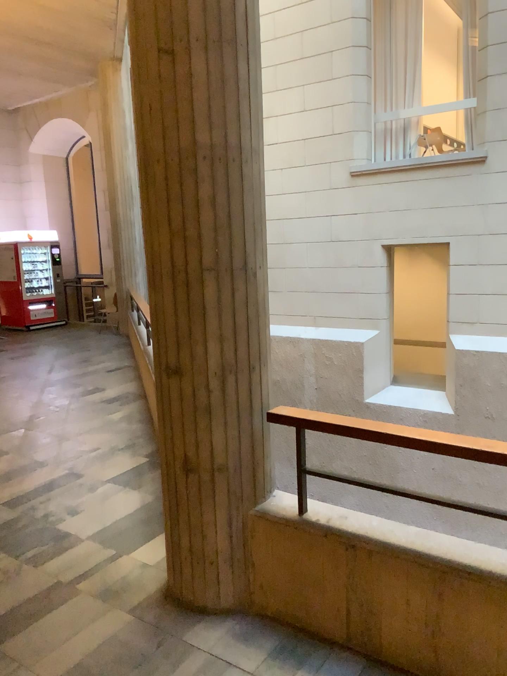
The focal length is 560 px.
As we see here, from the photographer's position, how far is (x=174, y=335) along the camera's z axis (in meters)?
2.33

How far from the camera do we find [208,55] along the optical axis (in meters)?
2.14

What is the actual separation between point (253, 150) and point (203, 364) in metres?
0.92

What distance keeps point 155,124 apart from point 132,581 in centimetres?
212

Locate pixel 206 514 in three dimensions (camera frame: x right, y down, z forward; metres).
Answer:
(-0.20, 0.81, 2.45)

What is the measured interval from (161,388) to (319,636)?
1226 mm

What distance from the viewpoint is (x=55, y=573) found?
9.34ft

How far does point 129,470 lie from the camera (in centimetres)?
409

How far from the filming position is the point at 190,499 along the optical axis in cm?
246

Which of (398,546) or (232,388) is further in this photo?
(232,388)

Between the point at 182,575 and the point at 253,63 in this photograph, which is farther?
the point at 182,575

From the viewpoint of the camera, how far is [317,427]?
2.32 m

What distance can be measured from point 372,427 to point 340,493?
44cm

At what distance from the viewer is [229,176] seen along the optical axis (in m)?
2.23

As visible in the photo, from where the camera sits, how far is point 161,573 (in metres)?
2.81

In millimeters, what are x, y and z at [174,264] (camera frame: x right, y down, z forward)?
(-317, -270, 2281)

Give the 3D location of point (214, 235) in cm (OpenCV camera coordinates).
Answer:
(-15, -38, 225)

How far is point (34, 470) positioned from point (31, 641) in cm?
194

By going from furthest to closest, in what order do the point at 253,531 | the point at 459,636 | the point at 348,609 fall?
the point at 253,531
the point at 348,609
the point at 459,636

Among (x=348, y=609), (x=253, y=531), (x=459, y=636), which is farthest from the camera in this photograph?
(x=253, y=531)

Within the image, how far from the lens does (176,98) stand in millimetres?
2168

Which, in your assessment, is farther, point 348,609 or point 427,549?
point 348,609

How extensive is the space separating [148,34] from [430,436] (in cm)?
190
